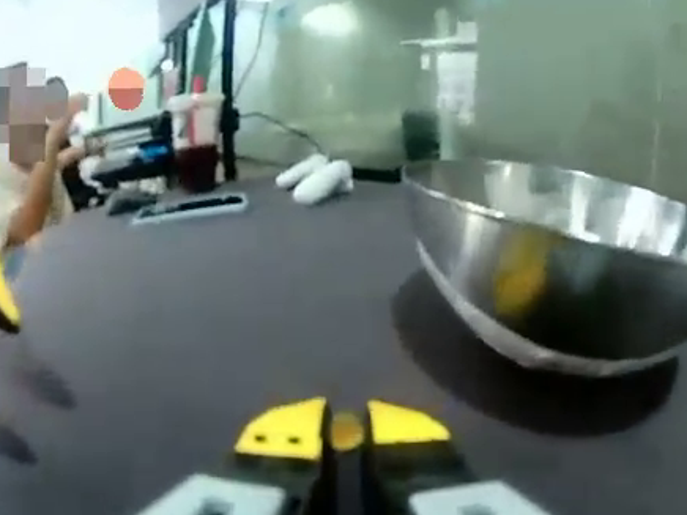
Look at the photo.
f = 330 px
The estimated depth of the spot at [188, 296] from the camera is 21.8 centimetres.
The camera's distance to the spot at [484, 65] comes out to 49.3 centimetres.
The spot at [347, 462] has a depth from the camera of 11.0 centimetres.
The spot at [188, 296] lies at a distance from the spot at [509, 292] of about 20.5 centimetres.
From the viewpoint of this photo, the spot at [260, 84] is 112.0 centimetres away.
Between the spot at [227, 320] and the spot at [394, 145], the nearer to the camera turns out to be the spot at [227, 320].
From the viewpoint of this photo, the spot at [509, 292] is 9.7 centimetres away.
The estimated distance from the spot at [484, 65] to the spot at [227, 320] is 59.2 centimetres.
